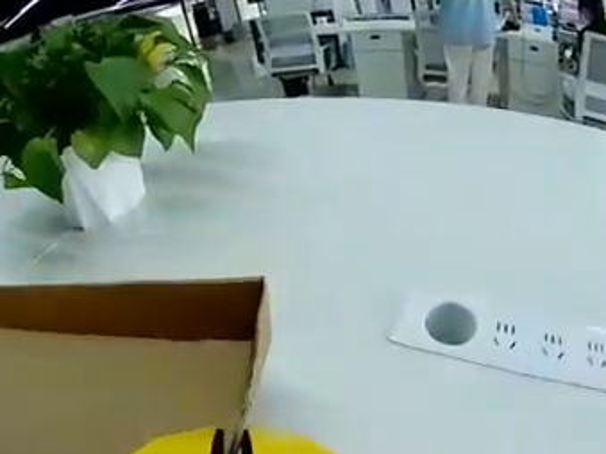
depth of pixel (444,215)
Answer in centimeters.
38.3
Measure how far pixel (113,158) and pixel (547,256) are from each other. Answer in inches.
20.3
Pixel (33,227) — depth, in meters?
0.508
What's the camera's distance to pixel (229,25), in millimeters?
5166
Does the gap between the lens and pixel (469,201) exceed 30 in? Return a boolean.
False
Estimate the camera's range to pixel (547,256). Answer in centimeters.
30.8
